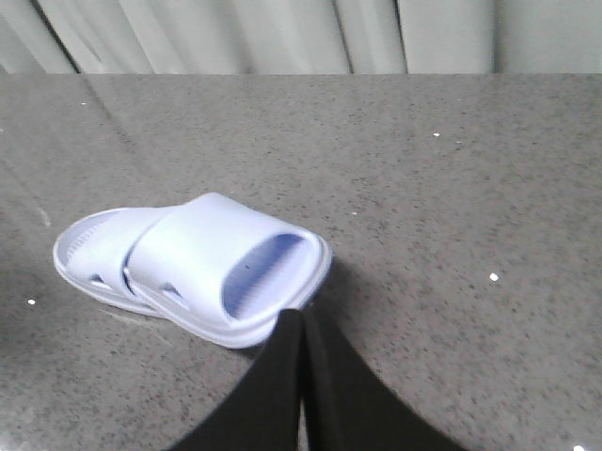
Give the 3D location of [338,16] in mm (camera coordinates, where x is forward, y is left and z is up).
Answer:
(537, -39, 231)

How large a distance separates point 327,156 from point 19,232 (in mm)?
374

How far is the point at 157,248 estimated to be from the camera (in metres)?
0.296

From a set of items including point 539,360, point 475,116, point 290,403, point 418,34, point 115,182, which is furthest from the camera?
point 115,182

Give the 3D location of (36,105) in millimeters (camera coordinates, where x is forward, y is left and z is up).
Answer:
(837, 484, 199)

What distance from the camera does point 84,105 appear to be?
77.1 centimetres

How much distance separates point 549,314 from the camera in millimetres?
291

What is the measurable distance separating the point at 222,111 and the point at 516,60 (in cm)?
35.7

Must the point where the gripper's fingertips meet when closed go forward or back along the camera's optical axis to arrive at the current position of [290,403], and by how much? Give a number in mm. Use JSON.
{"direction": "back", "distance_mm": 45}

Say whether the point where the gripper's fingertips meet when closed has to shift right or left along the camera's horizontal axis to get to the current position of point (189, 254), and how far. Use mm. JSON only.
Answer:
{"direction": "left", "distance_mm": 72}

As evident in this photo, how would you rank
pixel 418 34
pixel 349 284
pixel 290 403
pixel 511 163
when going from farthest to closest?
pixel 418 34
pixel 511 163
pixel 349 284
pixel 290 403

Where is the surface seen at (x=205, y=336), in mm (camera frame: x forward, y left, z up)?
(290, 62, -76)

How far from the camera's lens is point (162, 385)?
33.7cm

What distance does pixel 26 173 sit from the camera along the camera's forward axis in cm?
65.2

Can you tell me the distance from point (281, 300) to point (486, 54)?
374 millimetres

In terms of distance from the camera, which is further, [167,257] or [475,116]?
[475,116]

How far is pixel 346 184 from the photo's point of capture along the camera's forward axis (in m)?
0.436

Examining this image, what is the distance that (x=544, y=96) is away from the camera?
443mm

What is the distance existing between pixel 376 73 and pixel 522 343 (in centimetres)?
38.0

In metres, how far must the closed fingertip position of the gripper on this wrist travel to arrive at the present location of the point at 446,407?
0.189

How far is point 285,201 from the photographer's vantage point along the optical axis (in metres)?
0.444

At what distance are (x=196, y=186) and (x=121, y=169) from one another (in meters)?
0.135

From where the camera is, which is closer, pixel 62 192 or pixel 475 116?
pixel 475 116

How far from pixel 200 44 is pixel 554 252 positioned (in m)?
0.548

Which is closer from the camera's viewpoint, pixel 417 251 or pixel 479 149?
pixel 417 251

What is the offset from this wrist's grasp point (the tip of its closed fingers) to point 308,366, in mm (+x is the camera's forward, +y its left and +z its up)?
(-26, 0, 2)

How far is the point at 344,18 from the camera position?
1.740ft
